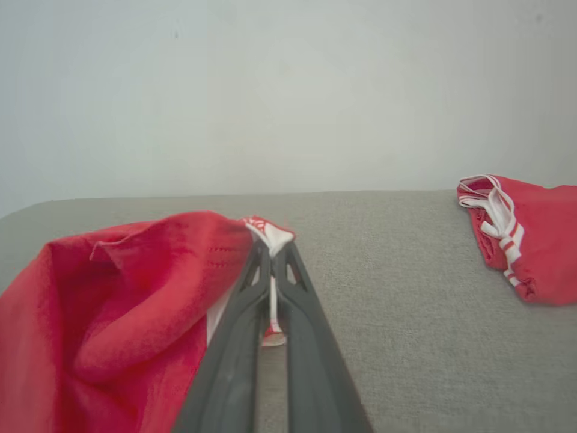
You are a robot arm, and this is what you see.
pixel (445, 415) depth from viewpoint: 160 mm
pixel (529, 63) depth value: 459 mm
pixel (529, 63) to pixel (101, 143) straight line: 828 mm
